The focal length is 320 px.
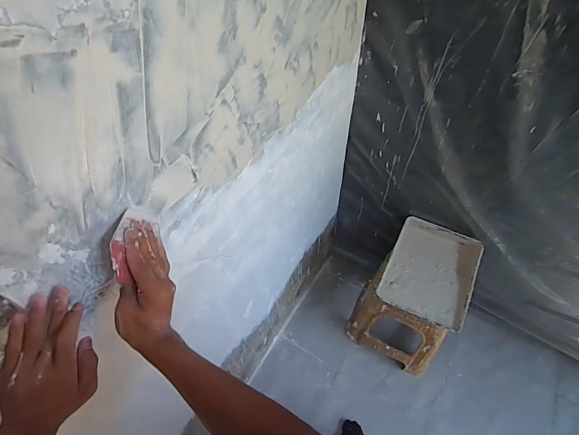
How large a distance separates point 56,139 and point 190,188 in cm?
21.4

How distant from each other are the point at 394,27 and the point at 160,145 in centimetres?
65.0

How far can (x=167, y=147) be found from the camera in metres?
0.440

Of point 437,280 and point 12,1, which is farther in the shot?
point 437,280

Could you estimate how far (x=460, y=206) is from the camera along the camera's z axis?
1.031 m

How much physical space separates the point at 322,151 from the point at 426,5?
0.408 meters

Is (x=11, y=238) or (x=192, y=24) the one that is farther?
(x=192, y=24)

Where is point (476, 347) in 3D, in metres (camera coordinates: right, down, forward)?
(0.739, 0.514, 1.283)

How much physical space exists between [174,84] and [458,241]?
1.075 metres

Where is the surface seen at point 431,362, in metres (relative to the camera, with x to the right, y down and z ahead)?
(0.571, 0.581, 1.302)

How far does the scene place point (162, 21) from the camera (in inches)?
14.10

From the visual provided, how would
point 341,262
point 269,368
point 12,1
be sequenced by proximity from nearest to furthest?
point 12,1
point 269,368
point 341,262

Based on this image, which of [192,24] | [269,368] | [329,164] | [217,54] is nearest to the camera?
[192,24]

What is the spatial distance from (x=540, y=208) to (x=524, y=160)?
0.580 feet

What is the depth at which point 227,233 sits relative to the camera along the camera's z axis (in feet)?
2.215

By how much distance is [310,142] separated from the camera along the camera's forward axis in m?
0.829

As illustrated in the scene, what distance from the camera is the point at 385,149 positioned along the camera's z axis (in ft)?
3.408

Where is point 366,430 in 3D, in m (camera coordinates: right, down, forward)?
(0.290, 0.807, 1.228)

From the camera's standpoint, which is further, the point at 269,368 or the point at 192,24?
the point at 269,368

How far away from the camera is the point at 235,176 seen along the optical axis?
609 millimetres

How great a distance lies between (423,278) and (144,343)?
0.936 metres

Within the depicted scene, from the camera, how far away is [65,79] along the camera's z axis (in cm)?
30.1

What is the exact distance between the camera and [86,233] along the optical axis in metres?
0.389
